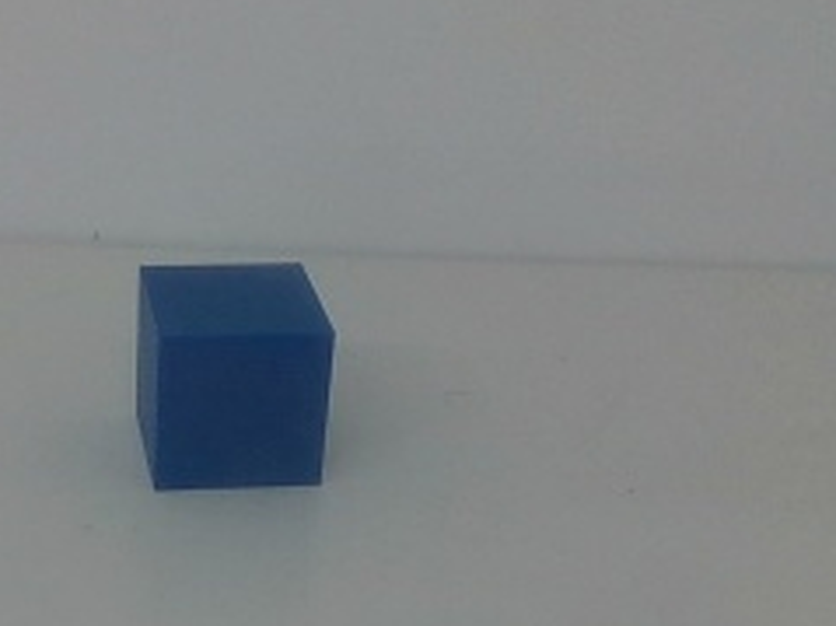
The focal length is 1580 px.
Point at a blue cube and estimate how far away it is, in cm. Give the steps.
Position in the image: (236, 330)
Opposite edges: (236, 267), (236, 484)
Span in pixels = 484 - 267 = 217 px
True span ~ 6.6 cm
Depth = focal length * true span / span in pixels = 1580 * 6.6 / 217 = 48.1 cm
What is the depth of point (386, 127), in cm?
60.2
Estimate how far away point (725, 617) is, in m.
0.426
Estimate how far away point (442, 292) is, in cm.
60.6
